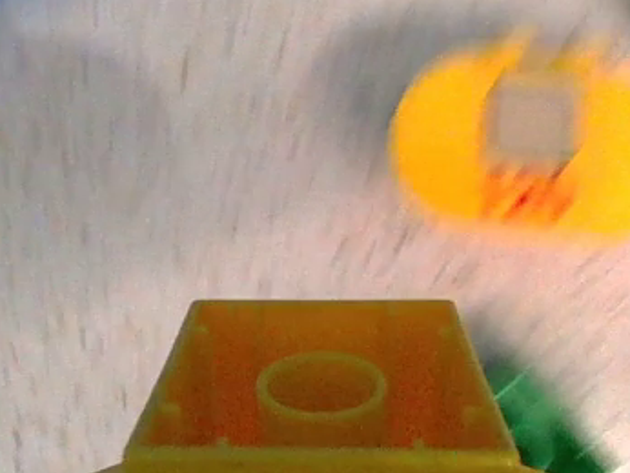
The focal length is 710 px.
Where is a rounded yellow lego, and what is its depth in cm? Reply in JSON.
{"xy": [563, 142], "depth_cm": 15.2}
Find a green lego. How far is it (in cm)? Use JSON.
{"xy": [548, 441], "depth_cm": 18.6}
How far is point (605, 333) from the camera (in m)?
0.18
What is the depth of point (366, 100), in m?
0.19
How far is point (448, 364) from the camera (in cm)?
8.1
